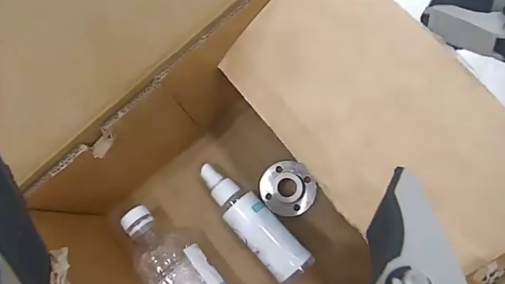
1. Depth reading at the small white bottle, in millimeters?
362 mm
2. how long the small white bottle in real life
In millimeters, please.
137 mm
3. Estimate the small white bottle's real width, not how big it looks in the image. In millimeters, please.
38 mm
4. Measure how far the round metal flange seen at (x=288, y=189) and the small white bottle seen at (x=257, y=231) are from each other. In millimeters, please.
54 mm
